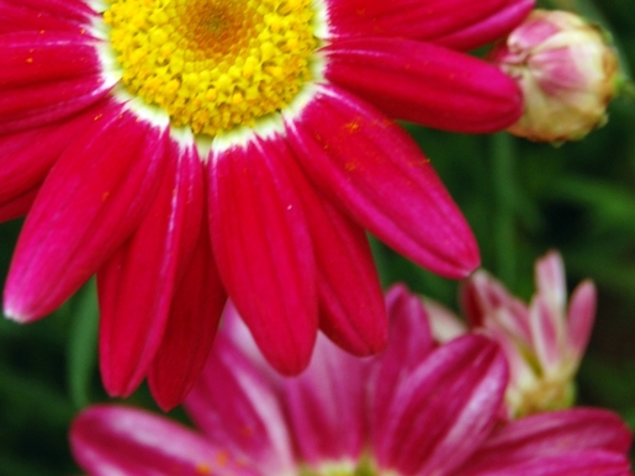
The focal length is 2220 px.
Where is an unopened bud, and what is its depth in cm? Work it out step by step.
Position in the image: (535, 333)
Edges: (536, 260), (555, 407)
Span in the image = sqrt((555 - 536)^2 + (407 - 260)^2) = 148 px
Real span ≈ 1.3 cm
Depth = focal length * real span / span in the image = 2220 * 1.3 / 148 = 19.5 cm
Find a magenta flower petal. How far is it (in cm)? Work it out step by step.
Position in the image: (148, 274)
Edges: (109, 393), (192, 148)
Span in the image = sqrt((192 - 109)^2 + (393 - 148)^2) = 259 px
Real span ≈ 2.1 cm
Depth = focal length * real span / span in the image = 2220 * 2.1 / 259 = 18.0 cm
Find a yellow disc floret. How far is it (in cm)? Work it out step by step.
Position in the image: (213, 28)
Edges: (105, 11), (316, 42)
Span in the image = sqrt((316 - 105)^2 + (42 - 11)^2) = 213 px
Real span ≈ 1.9 cm
Depth = focal length * real span / span in the image = 2220 * 1.9 / 213 = 19.8 cm
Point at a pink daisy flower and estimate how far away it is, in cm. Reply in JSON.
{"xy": [200, 38], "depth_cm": 19.2}
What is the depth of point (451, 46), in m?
0.176
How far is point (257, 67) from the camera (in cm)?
19.1
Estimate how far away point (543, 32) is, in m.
0.184
